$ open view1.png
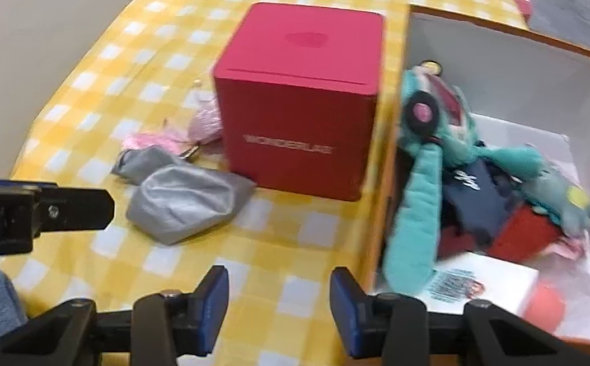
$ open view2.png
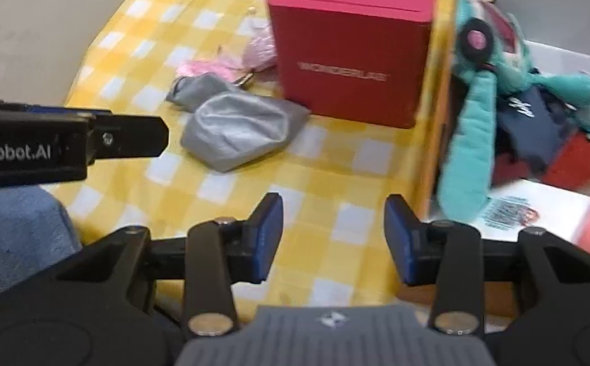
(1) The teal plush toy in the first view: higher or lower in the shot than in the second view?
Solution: Lower.
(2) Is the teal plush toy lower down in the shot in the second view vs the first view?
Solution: No.
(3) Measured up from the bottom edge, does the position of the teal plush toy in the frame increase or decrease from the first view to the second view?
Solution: Increase.
